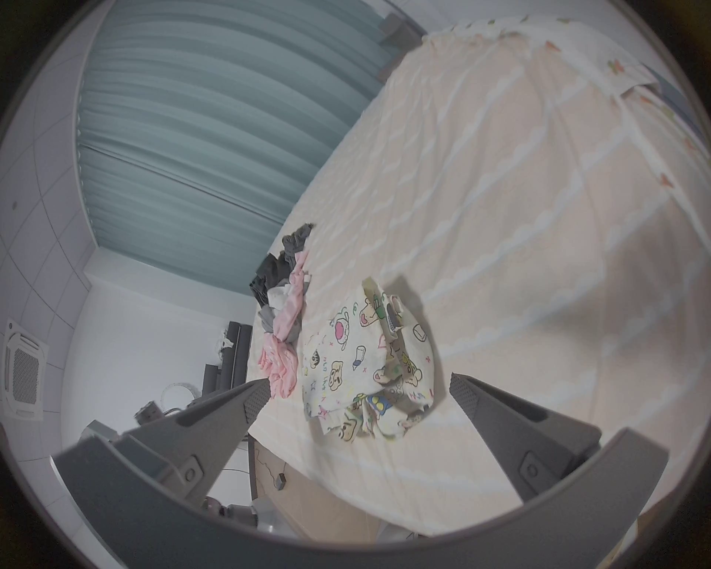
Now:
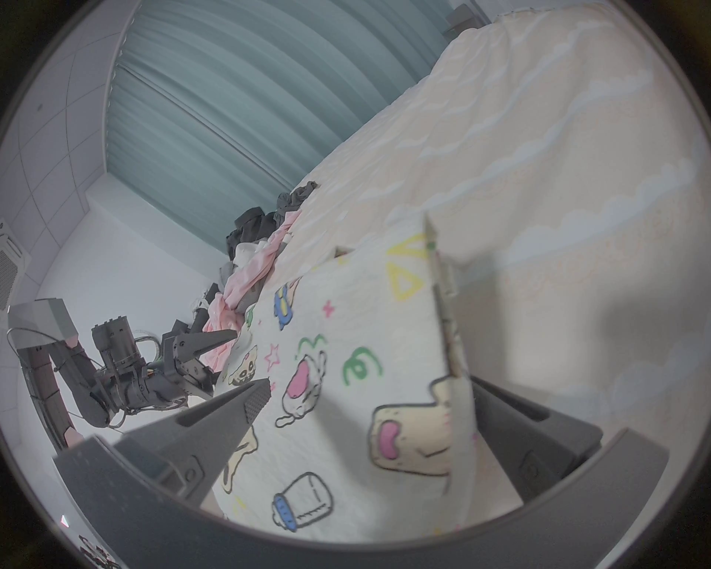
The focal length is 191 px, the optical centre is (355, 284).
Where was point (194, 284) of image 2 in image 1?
[213, 328]
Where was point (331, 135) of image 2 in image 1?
[305, 164]
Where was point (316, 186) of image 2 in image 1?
[312, 226]
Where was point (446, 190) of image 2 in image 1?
[408, 254]
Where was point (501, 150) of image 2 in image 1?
[433, 225]
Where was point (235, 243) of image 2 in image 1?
[262, 289]
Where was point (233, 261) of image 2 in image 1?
[269, 305]
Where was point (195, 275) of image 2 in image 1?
[212, 319]
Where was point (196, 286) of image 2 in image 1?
[215, 330]
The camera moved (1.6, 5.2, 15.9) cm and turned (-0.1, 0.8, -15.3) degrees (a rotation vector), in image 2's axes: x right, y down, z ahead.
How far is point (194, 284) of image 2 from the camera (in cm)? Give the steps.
In image 1: (213, 328)
Lens distortion: too large to triangulate
Depth ≈ 198.4 cm
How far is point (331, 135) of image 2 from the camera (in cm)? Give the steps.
In image 1: (305, 164)
Lens distortion: too large to triangulate
Depth ≈ 110.9 cm
